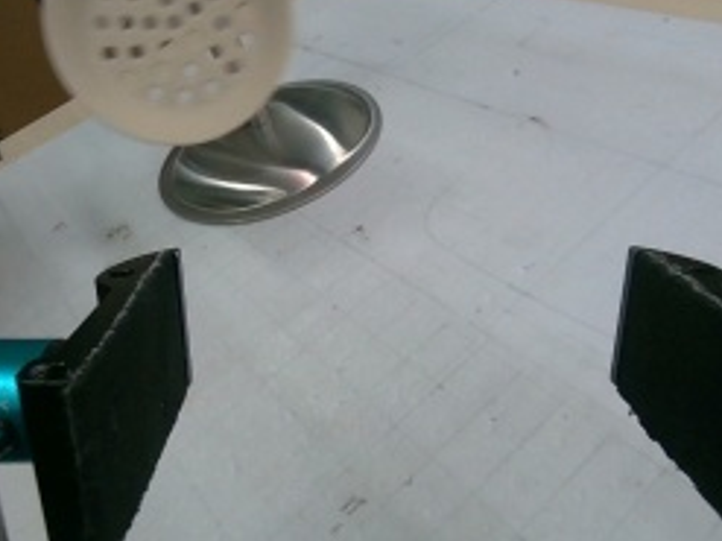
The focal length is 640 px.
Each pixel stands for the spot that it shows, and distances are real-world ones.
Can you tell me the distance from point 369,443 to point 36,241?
27.8 centimetres

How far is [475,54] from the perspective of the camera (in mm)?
422

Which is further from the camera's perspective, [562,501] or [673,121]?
[673,121]

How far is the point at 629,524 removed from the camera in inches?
7.71

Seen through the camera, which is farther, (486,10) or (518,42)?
(486,10)

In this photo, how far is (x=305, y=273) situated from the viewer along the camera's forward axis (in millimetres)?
312

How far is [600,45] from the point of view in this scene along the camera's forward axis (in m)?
0.39

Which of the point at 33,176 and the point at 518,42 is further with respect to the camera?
the point at 33,176

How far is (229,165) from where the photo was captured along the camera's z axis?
389mm

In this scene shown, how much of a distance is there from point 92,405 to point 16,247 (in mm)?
381

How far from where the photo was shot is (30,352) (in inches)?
3.01

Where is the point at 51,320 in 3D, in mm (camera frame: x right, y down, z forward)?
(-168, 27, 337)

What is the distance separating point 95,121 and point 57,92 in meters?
1.55

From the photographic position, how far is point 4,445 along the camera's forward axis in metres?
0.07

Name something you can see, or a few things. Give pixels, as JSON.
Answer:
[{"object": "skimmer", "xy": [165, 19]}]

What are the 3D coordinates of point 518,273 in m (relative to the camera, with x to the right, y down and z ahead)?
(0.068, 0.001, 0.277)

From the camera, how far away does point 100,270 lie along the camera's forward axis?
1.175 ft

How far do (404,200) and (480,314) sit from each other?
90 millimetres
